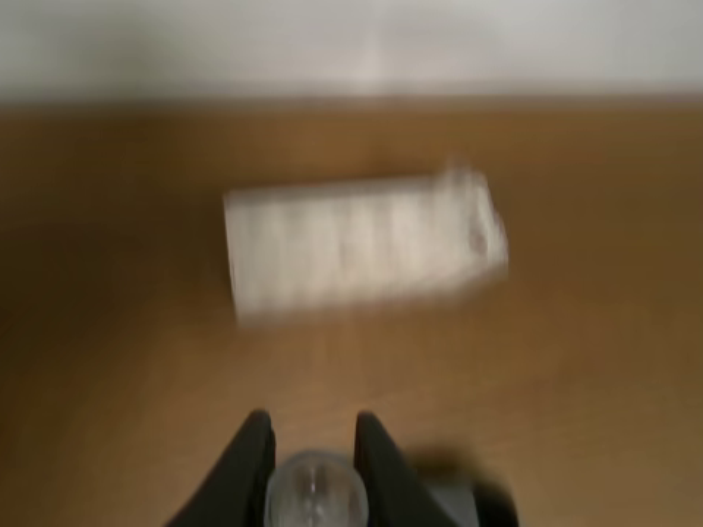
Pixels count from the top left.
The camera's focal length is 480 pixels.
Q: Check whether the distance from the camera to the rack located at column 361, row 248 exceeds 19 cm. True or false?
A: True
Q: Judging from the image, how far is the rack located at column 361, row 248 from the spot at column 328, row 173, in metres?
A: About 0.130 m
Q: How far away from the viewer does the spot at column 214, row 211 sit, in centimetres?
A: About 38.5 cm
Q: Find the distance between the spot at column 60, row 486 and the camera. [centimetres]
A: About 30.4 cm
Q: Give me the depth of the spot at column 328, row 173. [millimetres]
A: About 416 mm
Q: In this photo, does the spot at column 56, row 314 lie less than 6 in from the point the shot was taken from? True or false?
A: False
